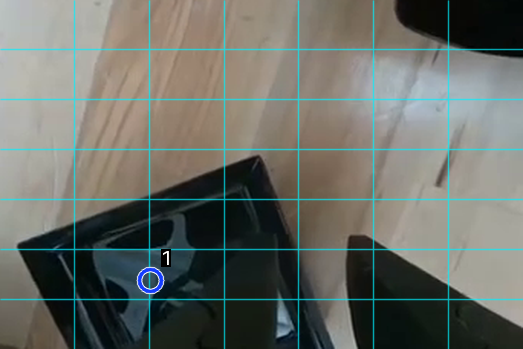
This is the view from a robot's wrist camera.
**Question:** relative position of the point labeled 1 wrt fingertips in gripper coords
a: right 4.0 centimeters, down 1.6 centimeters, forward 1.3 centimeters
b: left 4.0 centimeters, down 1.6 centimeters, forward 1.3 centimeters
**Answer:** b

